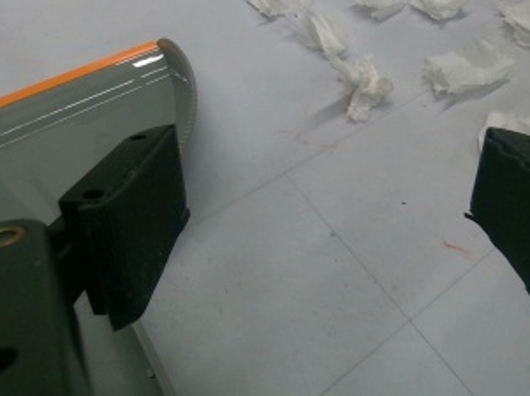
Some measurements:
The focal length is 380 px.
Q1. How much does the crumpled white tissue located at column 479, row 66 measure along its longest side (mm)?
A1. 49

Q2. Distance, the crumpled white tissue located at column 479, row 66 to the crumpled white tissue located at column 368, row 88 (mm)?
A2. 75

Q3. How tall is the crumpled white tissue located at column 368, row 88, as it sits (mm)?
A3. 18

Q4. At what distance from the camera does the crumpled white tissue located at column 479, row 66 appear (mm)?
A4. 237

